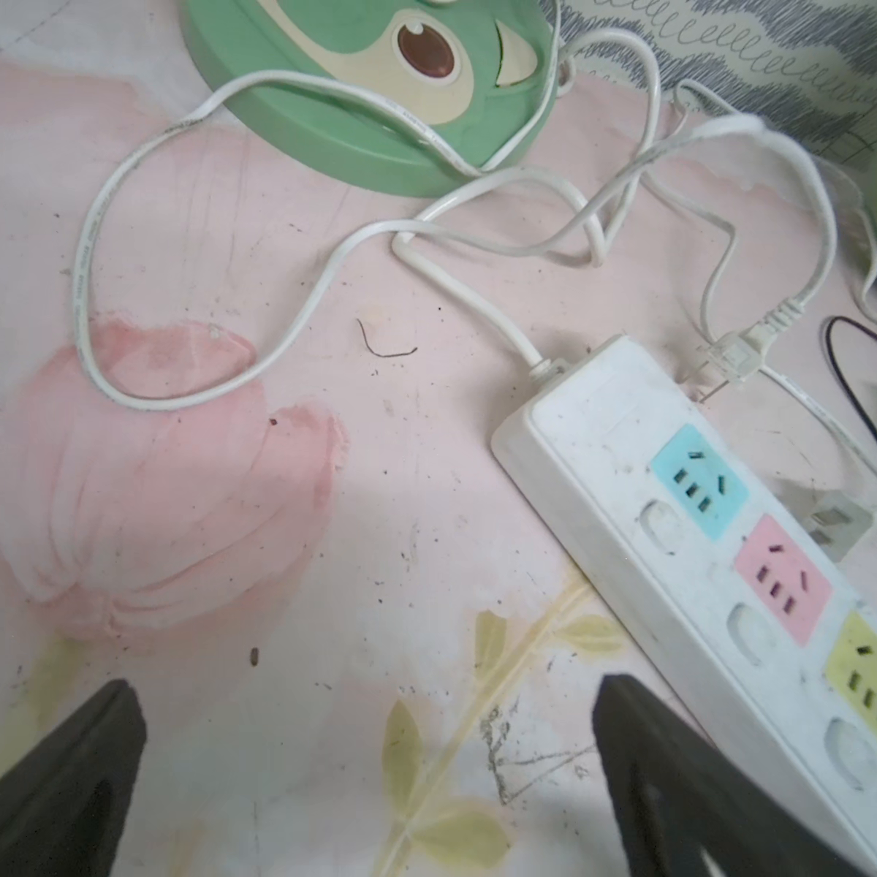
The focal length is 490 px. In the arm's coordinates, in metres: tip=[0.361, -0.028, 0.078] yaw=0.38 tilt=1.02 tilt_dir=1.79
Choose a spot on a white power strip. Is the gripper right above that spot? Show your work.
White power strip: pixel (588, 424)
Where the gripper would land: (324, 717)
Offset right in the image ≈ 0.092 m
Offset up in the image ≈ 0.090 m
Image right, in the arm's axes = (cos(yaw), sin(yaw)) = (cos(0.38), sin(0.38)) = (0.929, 0.371)
Image up, in the arm's axes = (-sin(yaw), cos(yaw)) = (-0.371, 0.929)
Move = offset right × image right + offset up × image up = 0.092 × (0.929, 0.371) + 0.090 × (-0.371, 0.929) = (0.052, 0.118) m
New position = tip + move = (0.361, -0.028) + (0.052, 0.118) = (0.413, 0.090) m
Length of the move = √(0.052² + 0.118²) = 0.129 m
Lined up (within 0.02 m)? 0.129 ≥ 0.02, so no
